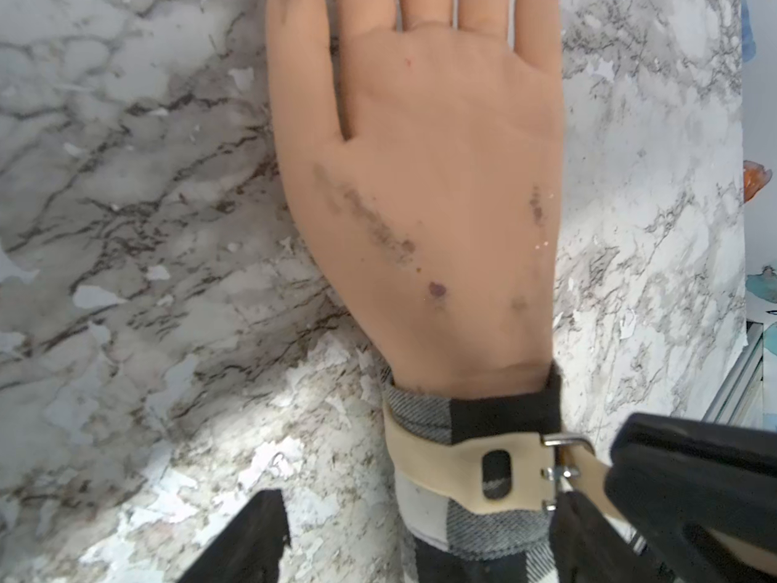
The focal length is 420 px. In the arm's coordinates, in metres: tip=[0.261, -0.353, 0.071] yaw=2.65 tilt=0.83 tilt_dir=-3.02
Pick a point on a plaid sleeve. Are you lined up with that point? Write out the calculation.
Plaid sleeve: pixel (478, 562)
Spot straight below the gripper: (302, 431)
Error right in the picture ~ 0.040 m
Error up in the picture ~ -0.038 m
Picture right, in the arm's axes = (cos(yaw), sin(yaw)) = (cos(2.65), sin(2.65)) = (-0.882, 0.472)
Picture up, in the arm's axes = (-sin(yaw), cos(yaw)) = (-0.472, -0.882)
Move = error right * picture right + error up * picture up = 0.040 * (-0.882, 0.472) + (-0.038) * (-0.472, -0.882) = (-0.017, 0.052) m
Goal = tip + move = (0.261, -0.353) + (-0.017, 0.052) = (0.244, -0.301) m
Length of the move = sqrt((-0.017)**2 + 0.052**2) = 0.055 m
Lined up (within 0.02 m)? 0.055 >= 0.02, so no
